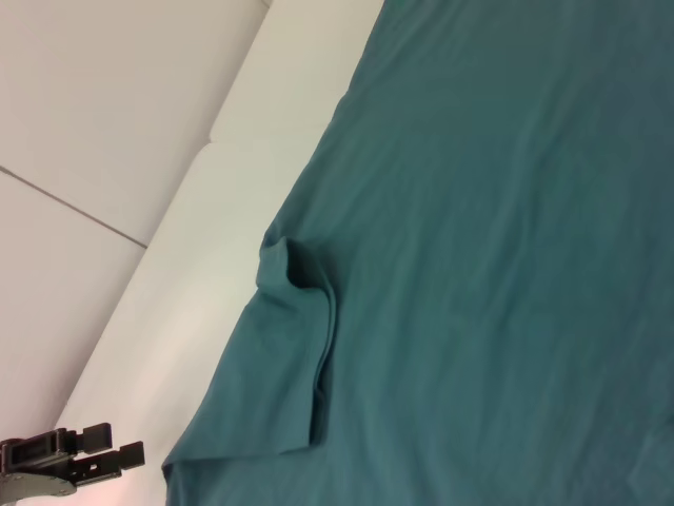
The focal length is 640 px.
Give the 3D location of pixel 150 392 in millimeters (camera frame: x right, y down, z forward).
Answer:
(-195, 138, 646)

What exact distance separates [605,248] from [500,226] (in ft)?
0.249

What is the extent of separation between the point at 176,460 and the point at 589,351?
0.336 meters

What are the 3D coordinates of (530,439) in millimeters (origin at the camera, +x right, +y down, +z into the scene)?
(98, 96, 337)

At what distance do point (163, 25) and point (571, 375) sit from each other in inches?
27.91

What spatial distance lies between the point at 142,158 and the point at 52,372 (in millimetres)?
287

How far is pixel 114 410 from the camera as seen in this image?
683mm

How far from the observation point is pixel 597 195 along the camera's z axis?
377 mm

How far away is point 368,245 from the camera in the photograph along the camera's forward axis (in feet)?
1.655

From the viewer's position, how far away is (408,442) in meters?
0.390

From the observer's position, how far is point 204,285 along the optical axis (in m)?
0.670

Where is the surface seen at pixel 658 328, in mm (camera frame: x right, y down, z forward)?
(155, 36, 317)

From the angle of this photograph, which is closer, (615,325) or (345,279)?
(615,325)

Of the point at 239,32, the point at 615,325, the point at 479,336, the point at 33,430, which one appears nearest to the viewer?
the point at 615,325

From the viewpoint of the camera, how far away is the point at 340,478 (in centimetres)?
41.4

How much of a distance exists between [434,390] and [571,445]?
9.4 centimetres

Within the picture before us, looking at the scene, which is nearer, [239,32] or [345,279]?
[345,279]

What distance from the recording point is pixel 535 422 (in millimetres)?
339

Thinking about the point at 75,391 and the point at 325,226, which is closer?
the point at 325,226

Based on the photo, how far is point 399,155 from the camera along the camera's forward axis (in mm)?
531

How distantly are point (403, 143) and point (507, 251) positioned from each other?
16.7cm

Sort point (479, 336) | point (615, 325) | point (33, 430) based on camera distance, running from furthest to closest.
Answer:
point (33, 430), point (479, 336), point (615, 325)

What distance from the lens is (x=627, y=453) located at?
300mm
